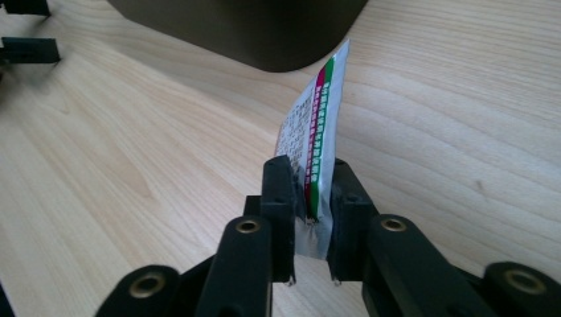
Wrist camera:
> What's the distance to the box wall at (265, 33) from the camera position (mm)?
152
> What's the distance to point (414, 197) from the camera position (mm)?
133
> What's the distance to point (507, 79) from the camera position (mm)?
136
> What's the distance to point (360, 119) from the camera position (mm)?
156
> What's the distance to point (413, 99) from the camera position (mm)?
149
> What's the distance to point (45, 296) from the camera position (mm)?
192
